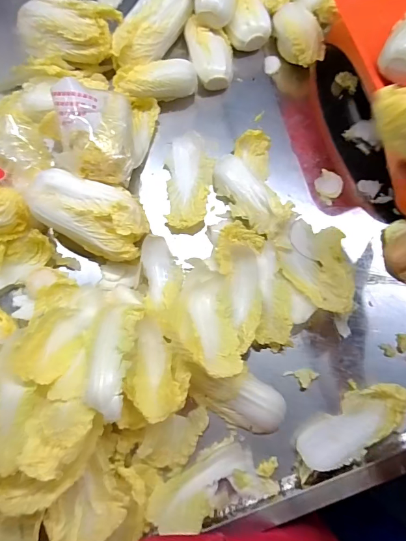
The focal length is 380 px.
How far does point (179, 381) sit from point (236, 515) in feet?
0.463

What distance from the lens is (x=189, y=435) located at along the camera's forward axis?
420mm

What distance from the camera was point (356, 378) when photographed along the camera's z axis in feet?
1.478

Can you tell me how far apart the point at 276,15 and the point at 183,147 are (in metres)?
0.240

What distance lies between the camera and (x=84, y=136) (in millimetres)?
407

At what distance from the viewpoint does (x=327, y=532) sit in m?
0.455

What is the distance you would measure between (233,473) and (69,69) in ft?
1.741

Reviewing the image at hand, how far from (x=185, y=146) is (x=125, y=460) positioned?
1.201ft

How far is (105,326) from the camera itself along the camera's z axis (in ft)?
1.276

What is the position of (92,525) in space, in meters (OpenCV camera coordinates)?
(-0.100, 0.225, 0.370)

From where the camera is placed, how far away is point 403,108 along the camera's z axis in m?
0.288

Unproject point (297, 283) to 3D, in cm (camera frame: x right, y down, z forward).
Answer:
(10.7, 1.2, 44.7)

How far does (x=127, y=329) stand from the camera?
1.251 feet

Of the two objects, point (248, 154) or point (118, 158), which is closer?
point (118, 158)

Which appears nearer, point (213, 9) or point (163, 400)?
point (163, 400)

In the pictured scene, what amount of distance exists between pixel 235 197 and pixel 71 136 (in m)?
0.207

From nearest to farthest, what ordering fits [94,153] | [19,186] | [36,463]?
1. [36,463]
2. [94,153]
3. [19,186]

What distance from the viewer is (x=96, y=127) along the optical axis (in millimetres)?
411

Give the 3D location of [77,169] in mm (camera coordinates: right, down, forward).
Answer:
(-142, -115, 415)

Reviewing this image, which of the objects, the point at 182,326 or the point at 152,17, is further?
the point at 152,17

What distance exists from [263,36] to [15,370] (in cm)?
51.6

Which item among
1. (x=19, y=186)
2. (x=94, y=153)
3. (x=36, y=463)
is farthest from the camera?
(x=19, y=186)

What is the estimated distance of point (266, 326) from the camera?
43.7cm
